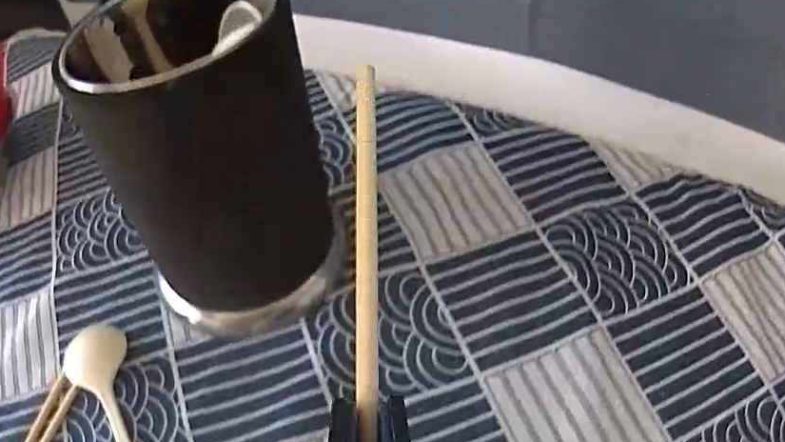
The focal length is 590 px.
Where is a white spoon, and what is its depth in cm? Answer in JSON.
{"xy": [94, 358], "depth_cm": 29.8}
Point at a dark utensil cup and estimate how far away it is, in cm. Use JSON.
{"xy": [194, 121], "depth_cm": 20.9}
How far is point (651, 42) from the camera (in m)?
0.35
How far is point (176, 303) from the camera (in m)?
0.32
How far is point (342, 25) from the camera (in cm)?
47.6
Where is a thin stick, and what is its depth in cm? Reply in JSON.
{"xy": [57, 388], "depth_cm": 30.2}
